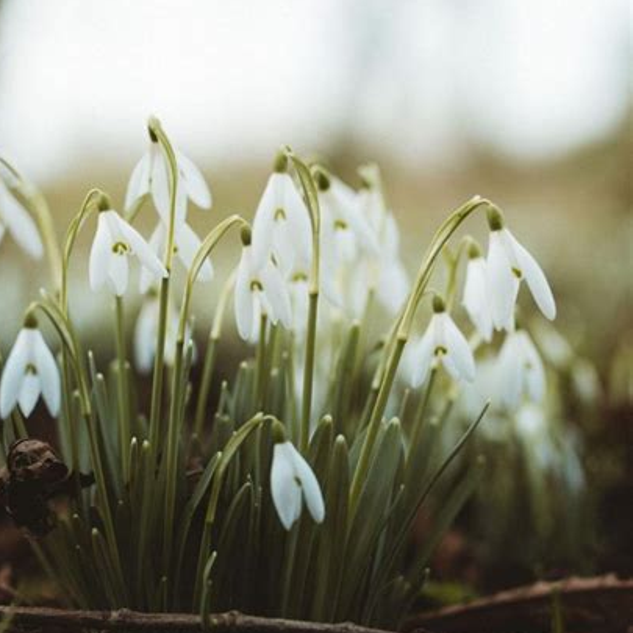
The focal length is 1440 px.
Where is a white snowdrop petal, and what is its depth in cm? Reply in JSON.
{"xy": [13, 375], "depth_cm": 34.2}
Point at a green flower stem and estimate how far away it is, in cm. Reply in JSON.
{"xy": [178, 383], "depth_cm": 33.7}
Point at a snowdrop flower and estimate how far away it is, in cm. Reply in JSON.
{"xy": [513, 274], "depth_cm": 34.1}
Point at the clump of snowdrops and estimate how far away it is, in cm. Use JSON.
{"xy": [264, 419], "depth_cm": 32.5}
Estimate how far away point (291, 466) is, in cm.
31.6
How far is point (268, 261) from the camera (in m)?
0.332
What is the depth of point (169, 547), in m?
0.341
